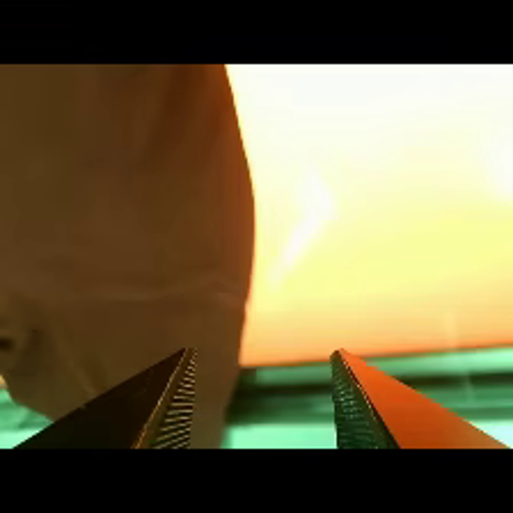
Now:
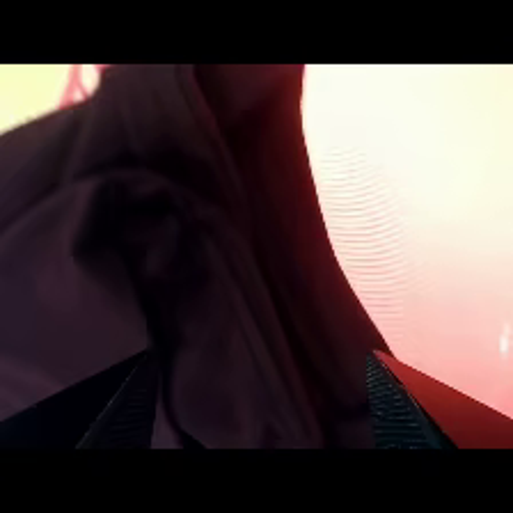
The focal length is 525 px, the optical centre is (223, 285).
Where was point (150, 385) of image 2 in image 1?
on the gripper
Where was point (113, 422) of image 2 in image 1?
on the gripper
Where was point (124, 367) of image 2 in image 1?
on the gripper
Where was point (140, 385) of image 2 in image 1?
on the gripper
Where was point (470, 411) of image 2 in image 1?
on the gripper
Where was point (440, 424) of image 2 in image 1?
on the gripper
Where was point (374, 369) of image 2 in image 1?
on the gripper
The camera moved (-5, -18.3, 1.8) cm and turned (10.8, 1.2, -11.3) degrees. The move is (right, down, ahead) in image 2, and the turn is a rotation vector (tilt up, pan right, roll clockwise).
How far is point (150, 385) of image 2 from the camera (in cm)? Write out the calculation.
In image 1: it moves with the camera, so can't triangulate
Depth ~ 15.5 cm
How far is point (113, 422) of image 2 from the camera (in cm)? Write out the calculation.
In image 1: it moves with the camera, so can't triangulate
Depth ~ 12.9 cm
